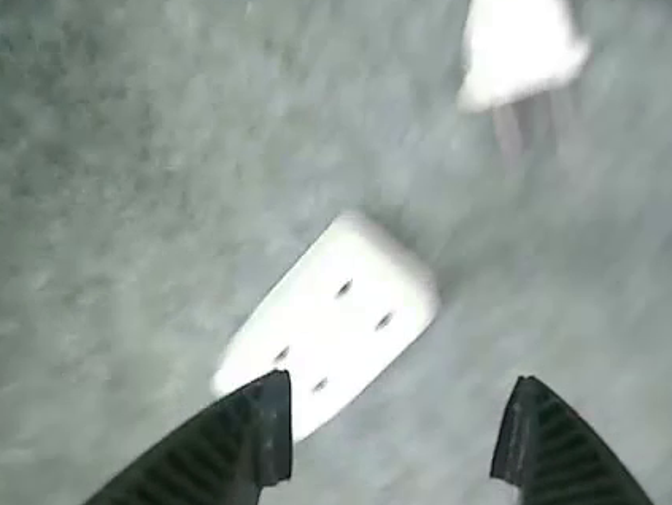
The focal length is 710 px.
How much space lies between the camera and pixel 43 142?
16.9 cm

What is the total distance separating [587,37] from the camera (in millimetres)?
157

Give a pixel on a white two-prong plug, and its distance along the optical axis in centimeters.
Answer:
[520,37], 15.3 centimeters

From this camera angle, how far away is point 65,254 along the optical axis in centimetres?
17.9

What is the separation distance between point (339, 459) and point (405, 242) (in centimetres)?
6.8

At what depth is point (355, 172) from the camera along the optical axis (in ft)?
0.56

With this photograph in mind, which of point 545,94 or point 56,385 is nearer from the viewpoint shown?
point 545,94

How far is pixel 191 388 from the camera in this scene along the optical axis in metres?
0.19

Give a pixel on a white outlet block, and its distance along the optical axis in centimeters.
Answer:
[329, 315], 16.6 centimeters

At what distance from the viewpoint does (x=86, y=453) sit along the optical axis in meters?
0.20

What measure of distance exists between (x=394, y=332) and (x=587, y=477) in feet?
0.23

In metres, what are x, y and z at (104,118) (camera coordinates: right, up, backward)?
(-0.053, 0.030, -0.166)

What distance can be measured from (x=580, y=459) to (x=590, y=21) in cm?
9.8

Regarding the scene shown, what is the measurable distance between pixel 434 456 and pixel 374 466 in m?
0.02

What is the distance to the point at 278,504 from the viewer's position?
20.5 cm

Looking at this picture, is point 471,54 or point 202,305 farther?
point 202,305

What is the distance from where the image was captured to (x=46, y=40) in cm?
16.0

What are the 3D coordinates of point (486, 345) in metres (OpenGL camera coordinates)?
(0.039, -0.024, -0.185)
